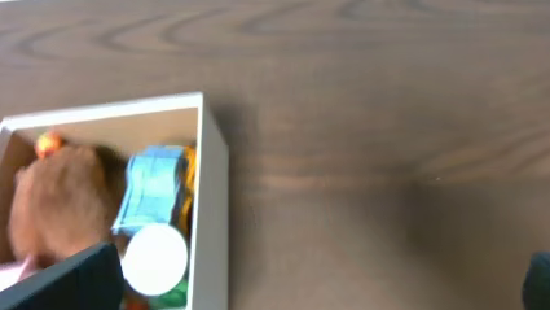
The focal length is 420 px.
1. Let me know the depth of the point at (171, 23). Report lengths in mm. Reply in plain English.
In camera coordinates, the point at (171, 23) has a depth of 584 millimetres.
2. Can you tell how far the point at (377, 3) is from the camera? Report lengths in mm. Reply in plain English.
Along the camera's viewing axis, the point at (377, 3) is 548 millimetres out.
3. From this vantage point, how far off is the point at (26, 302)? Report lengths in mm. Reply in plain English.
The point at (26, 302) sits 75 millimetres from the camera.
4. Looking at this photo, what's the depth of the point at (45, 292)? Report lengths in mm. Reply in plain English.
In camera coordinates, the point at (45, 292) has a depth of 79 millimetres.
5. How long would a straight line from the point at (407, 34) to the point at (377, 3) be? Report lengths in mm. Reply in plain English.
The distance of the point at (407, 34) from the point at (377, 3) is about 68 millimetres.
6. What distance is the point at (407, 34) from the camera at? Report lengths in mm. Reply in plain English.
The point at (407, 34) is at a depth of 515 millimetres.
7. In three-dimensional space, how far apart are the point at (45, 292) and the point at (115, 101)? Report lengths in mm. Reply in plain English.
The straight-line distance between the point at (45, 292) and the point at (115, 101) is 484 millimetres.
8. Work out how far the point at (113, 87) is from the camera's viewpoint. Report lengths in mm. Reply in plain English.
The distance from the camera to the point at (113, 87) is 541 millimetres.
